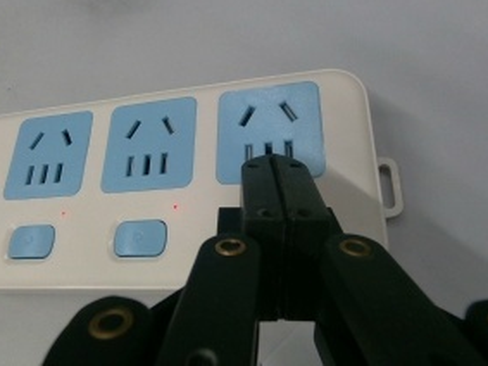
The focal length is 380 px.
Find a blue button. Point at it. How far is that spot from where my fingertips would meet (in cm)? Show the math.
Where the fingertips would meet: pixel (261, 187), depth ≈ 11.2 cm
Blue button: pixel (140, 240), depth ≈ 11.9 cm
Forward = object depth − fingertip depth = 11.9 − 11.2 = 0.7 cm
Right of the fingertips ≈ -3.8 cm
Down from the fingertips ≈ 1.7 cm
Total distance = √(forward² + right² + down²) = √(0.7² + (-3.8)² + 1.7²) = 4.2 cm
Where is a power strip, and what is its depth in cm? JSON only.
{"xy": [88, 187], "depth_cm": 13.1}
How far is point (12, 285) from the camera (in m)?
0.12
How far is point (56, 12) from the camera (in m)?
0.22
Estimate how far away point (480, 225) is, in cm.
12.3
